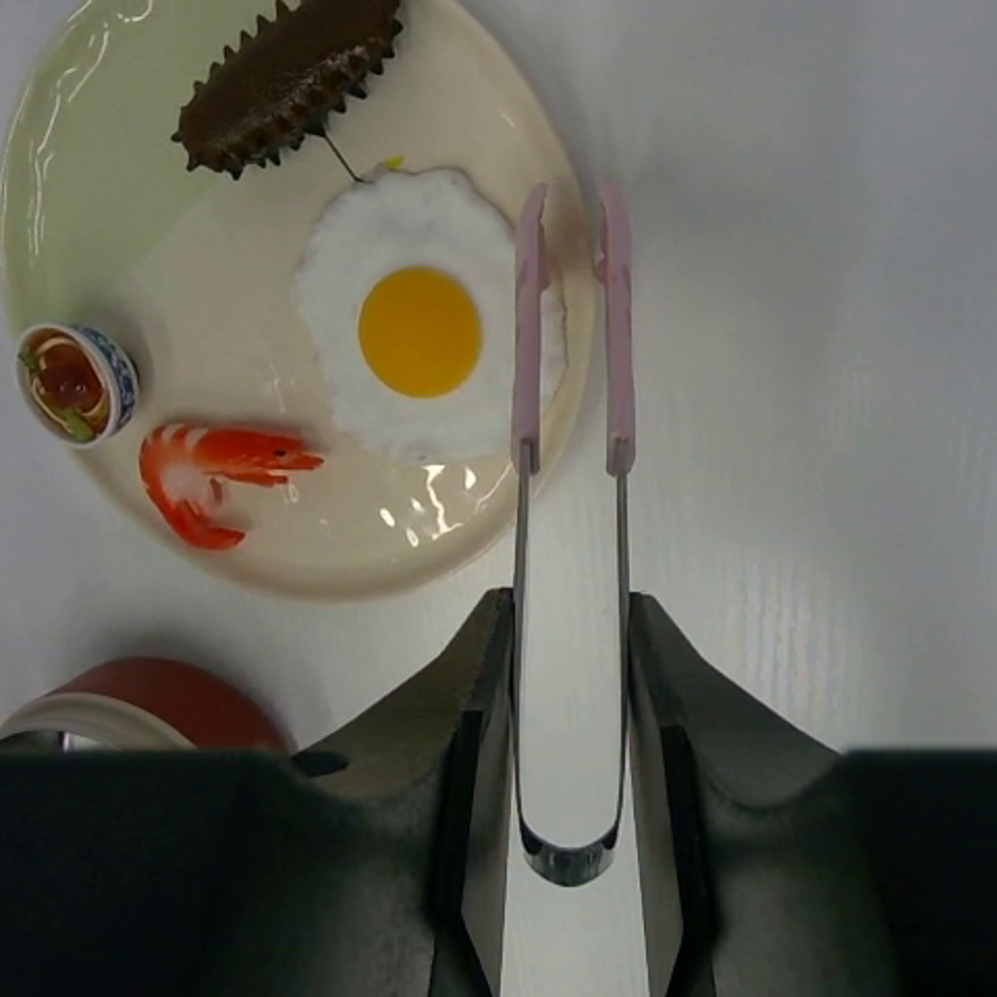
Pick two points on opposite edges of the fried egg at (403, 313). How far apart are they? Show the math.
Actual span ≈ 8.9 cm
Edge pixels: (403, 173), (403, 462)
Span in pixels = 462 − 173 = 289 px
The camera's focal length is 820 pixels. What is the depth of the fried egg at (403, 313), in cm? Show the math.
Distance from the camera = focal length × actual span ÷ span in pixels = 820 × 8.9 ÷ 289 = 25.3 cm
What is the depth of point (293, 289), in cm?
26.2
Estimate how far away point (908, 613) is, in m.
0.260
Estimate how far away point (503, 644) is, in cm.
11.8
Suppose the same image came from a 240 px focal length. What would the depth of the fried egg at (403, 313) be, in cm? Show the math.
Distance from the camera = focal length × actual span ÷ span in pixels = 240 × 8.9 ÷ 289 = 7.4 cm
